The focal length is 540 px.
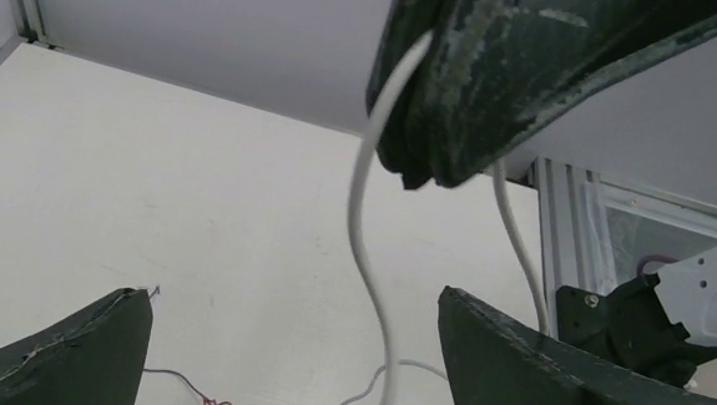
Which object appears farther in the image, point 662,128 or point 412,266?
point 662,128

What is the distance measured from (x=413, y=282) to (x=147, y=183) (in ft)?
1.031

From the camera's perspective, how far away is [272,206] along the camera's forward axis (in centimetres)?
60.8

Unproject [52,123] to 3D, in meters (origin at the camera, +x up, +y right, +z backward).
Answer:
(0.093, -0.361, -0.604)

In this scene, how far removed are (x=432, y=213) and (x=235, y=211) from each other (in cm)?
23.7

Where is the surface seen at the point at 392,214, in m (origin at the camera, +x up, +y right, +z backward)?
(-0.016, 0.037, -0.646)

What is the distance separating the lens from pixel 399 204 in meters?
0.659

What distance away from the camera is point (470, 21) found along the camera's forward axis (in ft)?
0.221

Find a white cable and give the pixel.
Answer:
(357, 229)

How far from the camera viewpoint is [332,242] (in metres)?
0.598

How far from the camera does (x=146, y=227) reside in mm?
550

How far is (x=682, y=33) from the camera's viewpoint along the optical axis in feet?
0.286

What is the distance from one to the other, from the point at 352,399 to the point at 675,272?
287 mm

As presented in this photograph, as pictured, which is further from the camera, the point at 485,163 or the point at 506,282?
the point at 506,282

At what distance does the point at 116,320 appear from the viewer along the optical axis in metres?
0.115

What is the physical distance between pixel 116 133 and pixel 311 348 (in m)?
0.345

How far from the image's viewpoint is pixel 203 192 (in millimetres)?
598

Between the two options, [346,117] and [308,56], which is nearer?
[308,56]
